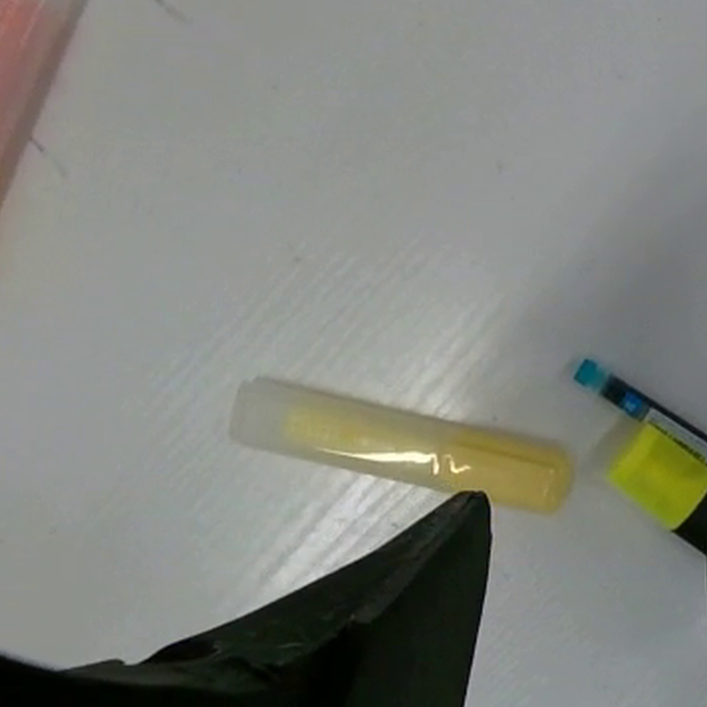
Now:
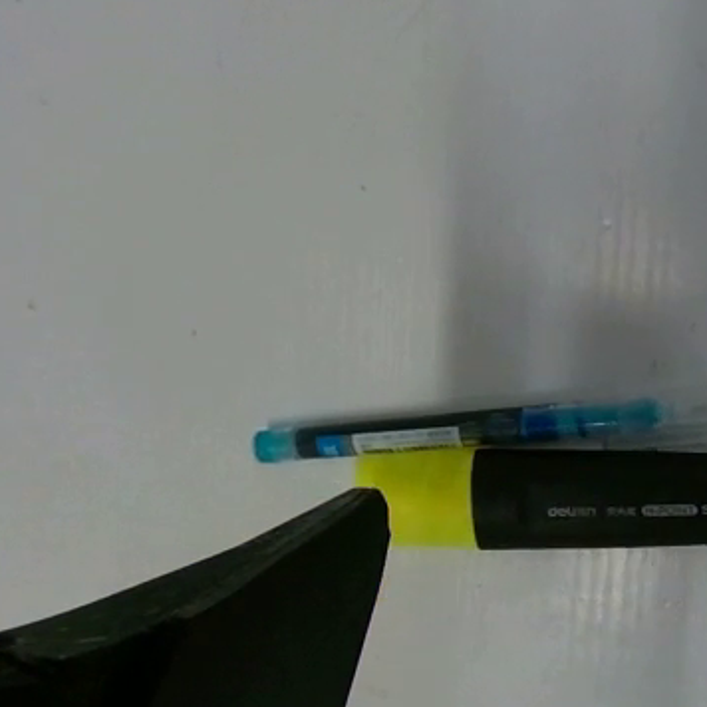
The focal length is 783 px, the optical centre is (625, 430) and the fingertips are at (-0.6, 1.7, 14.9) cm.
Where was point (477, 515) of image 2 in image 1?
[695, 513]
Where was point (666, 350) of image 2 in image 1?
out of view
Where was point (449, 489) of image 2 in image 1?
[691, 484]
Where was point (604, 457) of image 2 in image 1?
out of view
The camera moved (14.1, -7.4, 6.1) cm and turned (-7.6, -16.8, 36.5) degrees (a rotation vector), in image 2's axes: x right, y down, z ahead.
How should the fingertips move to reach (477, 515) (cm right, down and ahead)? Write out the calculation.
Match in image 1: (695, 513)
Lens distortion: small
Without the rotation = (695, 513) rotated by (7.6, 16.8, -36.5) degrees = (930, 280)
Disparity in x = 930 − 477 = 453 px
Pixels from centre = 930 − 625 = 305 px
Depth = (focal length × move right − pixels from centre × move ahead) ÷ disparity = (783 × 14.1 − 305 × 6.1) ÷ 453 = (11040.3 − 1860.5) ÷ 453 = 9179.8 ÷ 453 = 20.3 cm
Right of the camera = (x − centre x) × depth ÷ focal length = (477 − 625) × 20.3 ÷ 783 = -3.8 cm
Down from the camera = (y − centre y) × depth ÷ focal length = (515 − 430) × 20.3 ÷ 783 = 2.2 cm
From the fingertips = (right, down, depth) − fingertips = (-3.8, 2.2, 20.3) − (-0.6, 1.7, 14.9) = (-3.2, 0.5, 5.4) cm
Would the fingertips close on that exact spot? no
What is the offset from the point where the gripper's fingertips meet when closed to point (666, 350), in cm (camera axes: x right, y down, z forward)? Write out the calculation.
Match in image 1: out of view, so can't triangulate
Depth by eye ≈ 20.3 cm
Right of the camera = (x − centre x) × depth ÷ focal length = (666 − 625) × 20.3 ÷ 783 = 1.1 cm
Down from the camera = (y − centre y) × depth ÷ focal length = (350 − 430) × 20.3 ÷ 783 = -2.1 cm
From the fingertips = (right, down, depth) − fingertips = (1.1, -2.1, 20.3) − (-0.6, 1.7, 14.9) = (1.7, -3.8, 5.4) cm
Would the fingertips close on that exact spot? no
